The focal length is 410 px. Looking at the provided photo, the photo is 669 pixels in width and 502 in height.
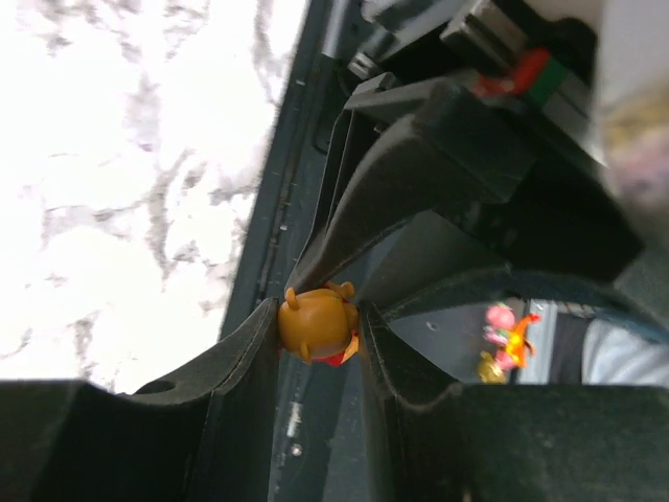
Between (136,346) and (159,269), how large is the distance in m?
0.069

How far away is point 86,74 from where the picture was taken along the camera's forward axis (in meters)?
0.327

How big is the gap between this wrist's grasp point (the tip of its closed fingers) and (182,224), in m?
0.265

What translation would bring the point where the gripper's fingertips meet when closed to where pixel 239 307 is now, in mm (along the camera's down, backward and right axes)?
(33, -258, -90)

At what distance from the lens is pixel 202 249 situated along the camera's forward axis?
38.3 centimetres

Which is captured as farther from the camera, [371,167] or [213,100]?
[213,100]

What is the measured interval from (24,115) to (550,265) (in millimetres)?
369

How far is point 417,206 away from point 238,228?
0.333 metres

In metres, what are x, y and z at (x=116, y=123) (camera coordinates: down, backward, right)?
(-0.111, -0.340, -0.185)

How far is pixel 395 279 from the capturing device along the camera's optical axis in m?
0.155

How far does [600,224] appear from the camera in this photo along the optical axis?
0.287 ft

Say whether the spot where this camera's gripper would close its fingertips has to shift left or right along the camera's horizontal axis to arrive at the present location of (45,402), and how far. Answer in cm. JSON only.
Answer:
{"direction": "left", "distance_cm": 1.8}

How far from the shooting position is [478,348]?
2.023 feet

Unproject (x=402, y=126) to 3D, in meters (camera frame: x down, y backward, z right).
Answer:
(-0.022, -0.070, 0.011)

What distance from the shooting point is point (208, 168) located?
386 millimetres

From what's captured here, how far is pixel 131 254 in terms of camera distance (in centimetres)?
34.7

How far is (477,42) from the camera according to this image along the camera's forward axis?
0.068 metres

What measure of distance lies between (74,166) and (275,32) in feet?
0.793

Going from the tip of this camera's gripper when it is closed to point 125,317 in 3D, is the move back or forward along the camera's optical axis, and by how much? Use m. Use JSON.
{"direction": "forward", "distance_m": 0.195}

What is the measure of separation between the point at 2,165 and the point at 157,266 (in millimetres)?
130

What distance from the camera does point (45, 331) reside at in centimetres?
31.1

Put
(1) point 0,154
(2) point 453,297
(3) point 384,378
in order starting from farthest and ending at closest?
(1) point 0,154, (2) point 453,297, (3) point 384,378

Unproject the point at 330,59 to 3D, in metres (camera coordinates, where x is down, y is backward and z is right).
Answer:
(-0.226, -0.468, -0.007)

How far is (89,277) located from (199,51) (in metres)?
0.227

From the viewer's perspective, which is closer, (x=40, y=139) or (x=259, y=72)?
(x=40, y=139)

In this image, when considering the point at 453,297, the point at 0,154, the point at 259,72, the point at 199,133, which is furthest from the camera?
the point at 259,72

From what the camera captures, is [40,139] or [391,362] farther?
[40,139]
